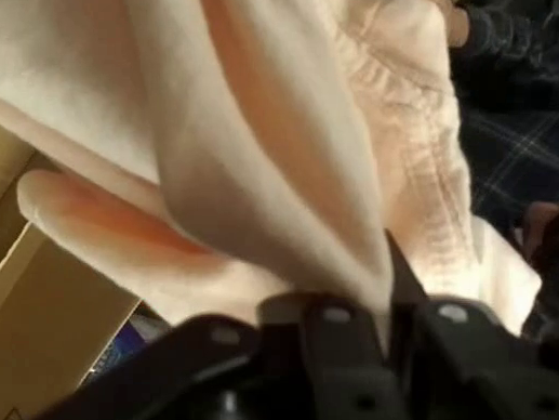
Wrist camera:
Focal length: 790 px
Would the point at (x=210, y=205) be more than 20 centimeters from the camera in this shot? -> No
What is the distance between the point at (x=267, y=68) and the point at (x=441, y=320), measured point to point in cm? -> 5.7
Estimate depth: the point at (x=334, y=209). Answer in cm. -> 14.8
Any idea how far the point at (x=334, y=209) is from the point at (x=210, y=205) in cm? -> 2.3
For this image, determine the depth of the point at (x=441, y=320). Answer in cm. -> 13.0
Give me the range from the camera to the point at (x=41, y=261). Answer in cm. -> 79.6
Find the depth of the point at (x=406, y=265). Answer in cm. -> 15.3
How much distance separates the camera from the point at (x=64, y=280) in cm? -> 76.9
